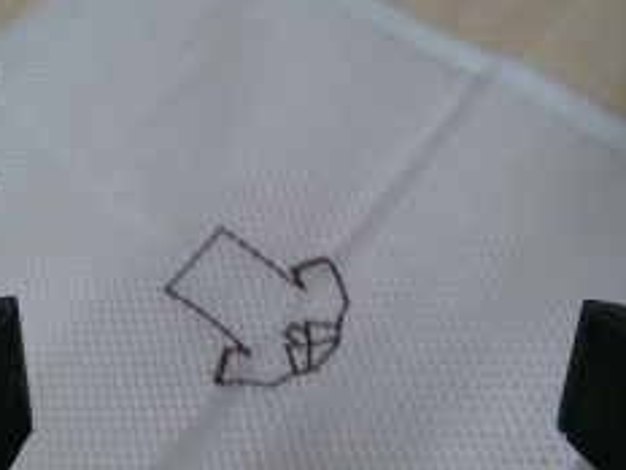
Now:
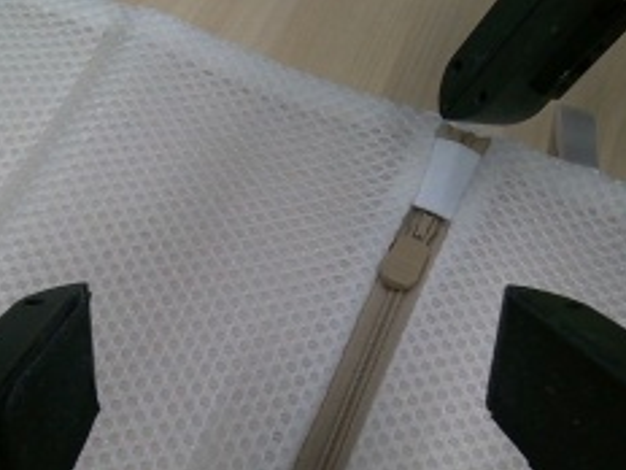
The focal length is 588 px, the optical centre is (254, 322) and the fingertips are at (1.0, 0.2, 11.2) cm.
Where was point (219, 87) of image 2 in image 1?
[566, 130]
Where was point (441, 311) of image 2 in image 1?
out of view
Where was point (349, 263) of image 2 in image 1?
out of view
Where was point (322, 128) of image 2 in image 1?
out of view
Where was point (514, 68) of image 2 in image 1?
out of view
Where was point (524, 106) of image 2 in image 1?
out of view
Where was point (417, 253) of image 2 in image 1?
out of view
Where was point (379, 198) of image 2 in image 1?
out of view
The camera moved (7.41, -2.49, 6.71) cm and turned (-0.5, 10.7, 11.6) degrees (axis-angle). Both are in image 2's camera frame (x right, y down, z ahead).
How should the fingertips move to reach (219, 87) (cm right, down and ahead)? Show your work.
Match in image 1: (566, 130)
Lens distortion: small
Corrected for the turn = (566, 130) rotated by (0.5, -10.7, -11.6) degrees = (397, 94)
Disparity in x = 397 - 219 = 178 px
Pixels from centre = 397 - 254 = 143 px
Depth = (focal length * move right - pixels from centre * move ahead) / disparity = (588 * 7.41 - 143 * 6.71) / 178 = (4357.08 - 959.53) / 178 = 3397.55 / 178 = 19.1 cm
Right of the camera = (x - centre x) * depth / focal length = (219 - 254) * 19.1 / 588 = -1.1 cm
Down from the camera = (y - centre y) * depth / focal length = (87 - 322) * 19.1 / 588 = -7.6 cm
Offset = (right, down, depth) - fingertips = (-1.1, -7.6, 19.1) - (1.0, 0.2, 11.2) = (-2.1, -7.8, 7.9) cm
Between the fingers? no
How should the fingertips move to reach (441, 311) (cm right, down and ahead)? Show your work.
Match in image 1: out of view, so can't triangulate
Depth by eye: about 16.7 cm
Right of the camera = (x - centre x) * depth / focal length = (441 - 254) * 16.7 / 588 = 5.3 cm
Down from the camera = (y - centre y) * depth / focal length = (311 - 322) * 16.7 / 588 = -0.3 cm
Offset = (right, down, depth) - fingertips = (5.3, -0.3, 16.7) - (1.0, 0.2, 11.2) = (4.3, -0.5, 5.5) cm
Between the fingers? no
